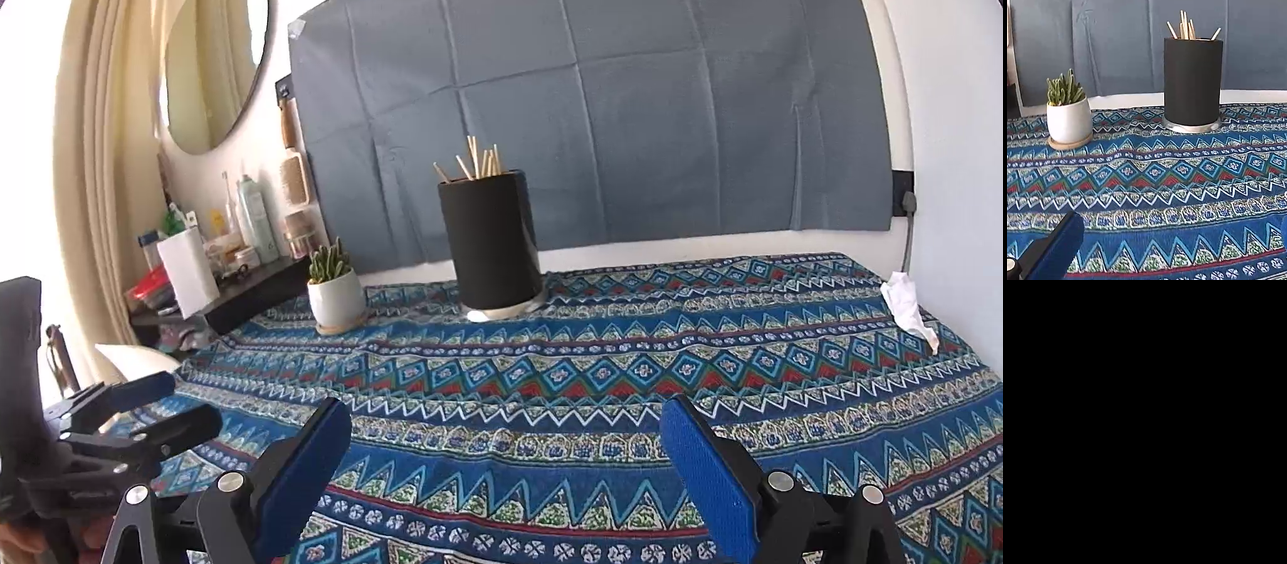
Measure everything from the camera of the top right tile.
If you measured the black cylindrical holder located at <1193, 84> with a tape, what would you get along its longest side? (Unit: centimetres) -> 16.1 centimeters.
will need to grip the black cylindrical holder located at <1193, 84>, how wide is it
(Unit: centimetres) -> 9.9 centimeters.
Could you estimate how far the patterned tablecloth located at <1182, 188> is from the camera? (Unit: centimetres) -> 29.3 centimeters.
